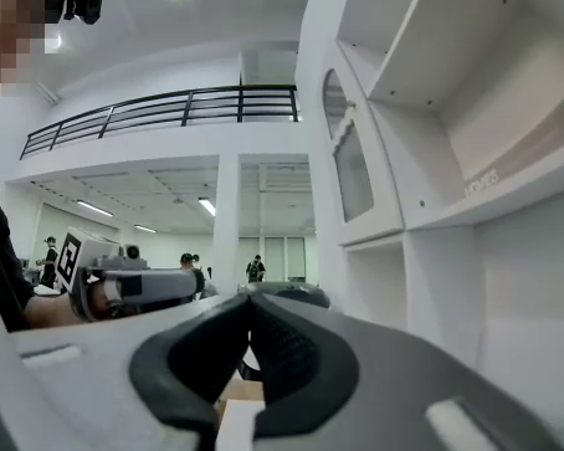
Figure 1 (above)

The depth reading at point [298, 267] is 5.51 m.
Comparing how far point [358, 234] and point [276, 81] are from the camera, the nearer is point [358, 234].
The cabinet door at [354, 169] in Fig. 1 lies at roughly 0.50 m from the camera.
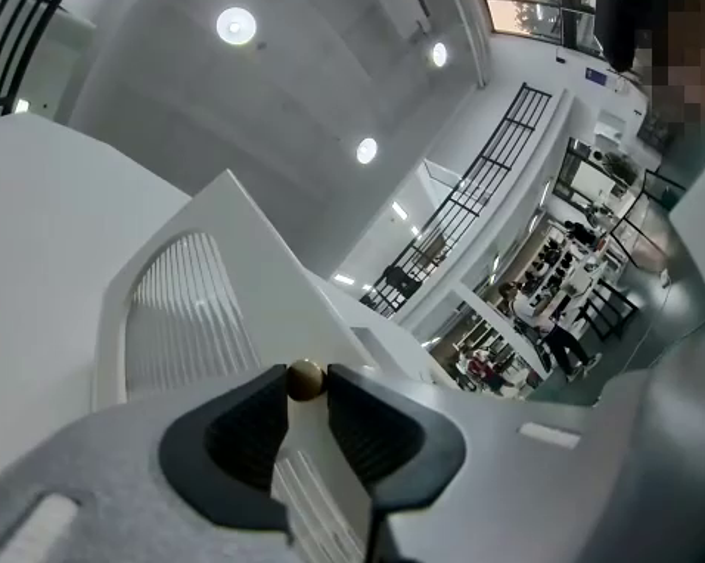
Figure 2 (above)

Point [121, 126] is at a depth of 1.86 m.
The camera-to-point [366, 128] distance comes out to 4.58 m.
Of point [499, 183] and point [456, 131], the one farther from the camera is point [456, 131].
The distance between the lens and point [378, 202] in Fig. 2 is 5.92 m.
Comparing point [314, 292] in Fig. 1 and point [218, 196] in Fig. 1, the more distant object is point [218, 196] in Fig. 1.
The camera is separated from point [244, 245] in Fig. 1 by 5.45 m.
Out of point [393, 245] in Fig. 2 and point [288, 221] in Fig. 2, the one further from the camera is point [393, 245] in Fig. 2.
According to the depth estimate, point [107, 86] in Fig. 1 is 2.35 m from the camera.
